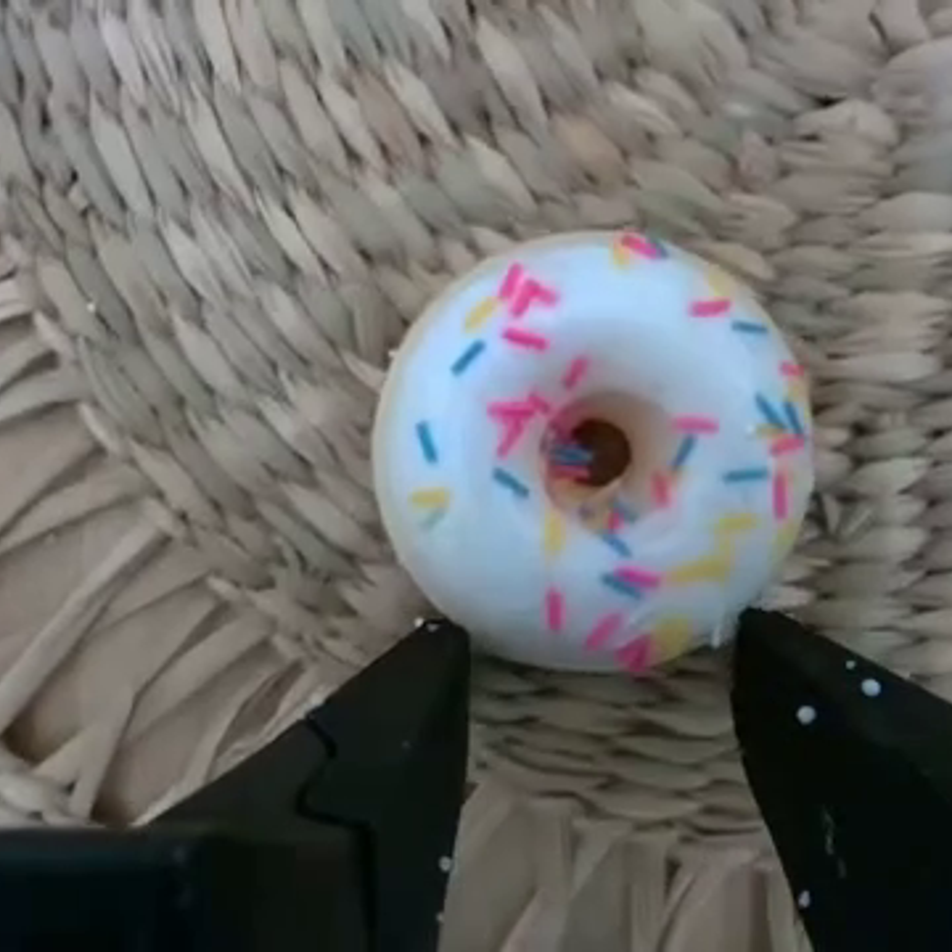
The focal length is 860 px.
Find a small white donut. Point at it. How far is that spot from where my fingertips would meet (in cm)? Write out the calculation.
Where the fingertips would meet: at (593, 635), depth ≈ 11.0 cm
Small white donut: at (593, 450), depth ≈ 9.1 cm
Forward = object depth − fingertip depth = 9.1 − 11.0 = -1.9 cm
Right of the fingertips ≈ -0.2 cm
Down from the fingertips ≈ -2.3 cm
Straight-line distance = √(forward² + right² + down²) = √((-1.9)² + (-0.2)² + (-2.3)²) = 3.0 cm
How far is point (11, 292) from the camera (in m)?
0.106
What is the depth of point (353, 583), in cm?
10.4
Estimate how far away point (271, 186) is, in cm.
10.4
